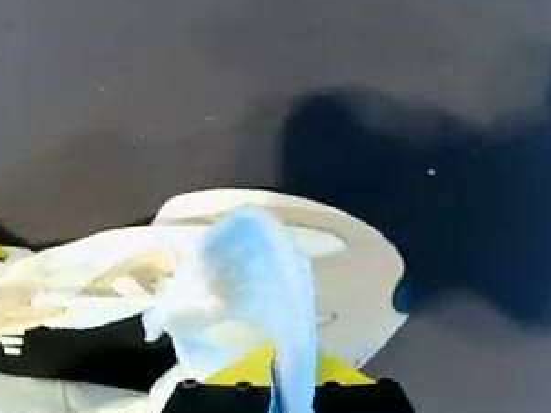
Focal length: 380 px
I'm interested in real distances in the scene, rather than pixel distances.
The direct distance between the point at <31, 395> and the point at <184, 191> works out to 15 centimetres.
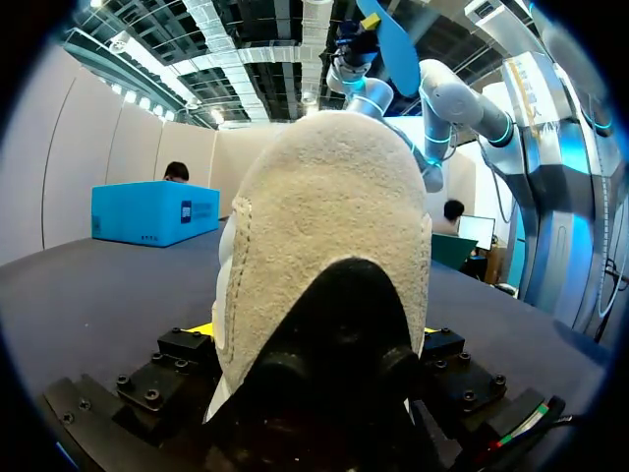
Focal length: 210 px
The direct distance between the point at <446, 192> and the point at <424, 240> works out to 250 centimetres.
